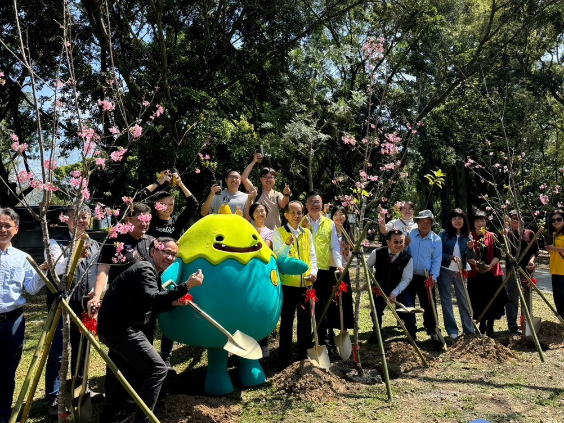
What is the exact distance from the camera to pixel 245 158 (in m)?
10.3

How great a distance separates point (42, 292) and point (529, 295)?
11.7 meters

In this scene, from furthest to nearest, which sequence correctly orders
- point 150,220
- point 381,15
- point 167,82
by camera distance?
1. point 381,15
2. point 167,82
3. point 150,220

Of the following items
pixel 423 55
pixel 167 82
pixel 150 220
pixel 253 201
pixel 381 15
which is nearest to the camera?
pixel 150 220

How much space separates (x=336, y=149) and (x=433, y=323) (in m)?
8.29

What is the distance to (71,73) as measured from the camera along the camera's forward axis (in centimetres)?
318

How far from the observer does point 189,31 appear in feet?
37.6

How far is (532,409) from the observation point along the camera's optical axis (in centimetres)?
388

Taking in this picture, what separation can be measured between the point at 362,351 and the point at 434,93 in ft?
24.1

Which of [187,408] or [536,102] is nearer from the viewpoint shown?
[187,408]

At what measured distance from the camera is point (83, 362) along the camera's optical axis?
13.5ft

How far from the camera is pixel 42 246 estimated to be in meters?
22.0

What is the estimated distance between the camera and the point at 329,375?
4439mm

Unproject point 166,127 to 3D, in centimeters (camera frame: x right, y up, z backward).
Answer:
(-237, 173, -917)

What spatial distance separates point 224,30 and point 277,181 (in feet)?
13.0

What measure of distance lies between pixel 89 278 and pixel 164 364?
130cm

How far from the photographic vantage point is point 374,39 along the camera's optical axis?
6126 millimetres

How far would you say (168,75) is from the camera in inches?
402

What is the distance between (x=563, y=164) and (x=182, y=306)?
17.3m

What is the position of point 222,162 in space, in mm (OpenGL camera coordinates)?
(-1385, 1137, -10367)

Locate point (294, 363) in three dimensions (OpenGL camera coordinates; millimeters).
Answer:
(137, -1625, -4698)

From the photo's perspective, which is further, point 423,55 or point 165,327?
point 423,55

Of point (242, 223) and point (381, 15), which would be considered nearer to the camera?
point (242, 223)
